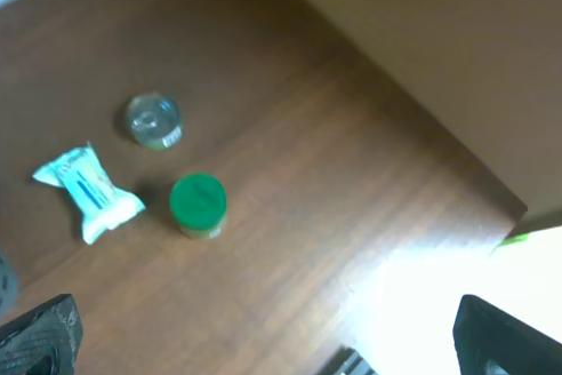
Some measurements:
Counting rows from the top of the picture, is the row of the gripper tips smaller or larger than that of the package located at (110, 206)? The row number is larger for the gripper tips.
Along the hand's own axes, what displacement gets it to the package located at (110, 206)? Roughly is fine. Go 8 inches left, 6 inches down and 13 inches forward.
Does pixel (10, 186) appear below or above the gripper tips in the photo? In the photo, pixel (10, 186) is above the gripper tips.
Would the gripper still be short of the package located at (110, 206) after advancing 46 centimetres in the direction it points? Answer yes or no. no
